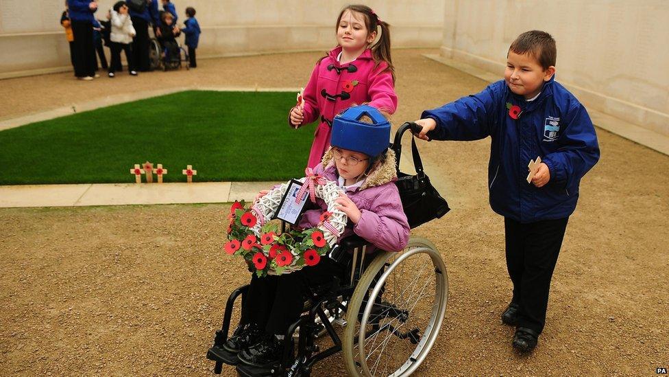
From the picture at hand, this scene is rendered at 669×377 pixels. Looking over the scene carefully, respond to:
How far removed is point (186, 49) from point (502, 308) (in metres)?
12.8

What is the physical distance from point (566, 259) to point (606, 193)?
69.2 inches

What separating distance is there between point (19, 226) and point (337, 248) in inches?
128

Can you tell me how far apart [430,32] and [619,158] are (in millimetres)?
13757

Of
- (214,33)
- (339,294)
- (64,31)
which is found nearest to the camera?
(339,294)

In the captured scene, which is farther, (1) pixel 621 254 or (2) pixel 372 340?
(1) pixel 621 254

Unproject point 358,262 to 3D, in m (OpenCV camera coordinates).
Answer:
(0.12, 0.36, 2.86)

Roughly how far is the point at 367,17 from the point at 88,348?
8.14 ft

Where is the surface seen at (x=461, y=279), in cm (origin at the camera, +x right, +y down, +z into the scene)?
(89, 64, 411)

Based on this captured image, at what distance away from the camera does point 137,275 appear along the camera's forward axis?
3.99 metres

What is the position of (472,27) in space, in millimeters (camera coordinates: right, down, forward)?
(3404, -3953, 14445)

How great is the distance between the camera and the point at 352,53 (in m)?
3.65

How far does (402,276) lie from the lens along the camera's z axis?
383 cm

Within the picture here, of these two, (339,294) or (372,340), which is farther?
(372,340)

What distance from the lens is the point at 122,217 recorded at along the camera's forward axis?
4.93m

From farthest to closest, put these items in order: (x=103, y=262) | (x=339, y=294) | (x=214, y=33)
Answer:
(x=214, y=33), (x=103, y=262), (x=339, y=294)

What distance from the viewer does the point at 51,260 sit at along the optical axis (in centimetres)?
416

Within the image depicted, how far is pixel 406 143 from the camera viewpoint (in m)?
7.64

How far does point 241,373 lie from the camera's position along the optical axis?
2643 millimetres

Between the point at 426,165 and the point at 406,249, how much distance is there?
370 cm

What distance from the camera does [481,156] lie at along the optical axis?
23.1 ft

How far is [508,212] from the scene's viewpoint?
325 cm

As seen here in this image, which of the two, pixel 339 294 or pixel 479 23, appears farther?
pixel 479 23
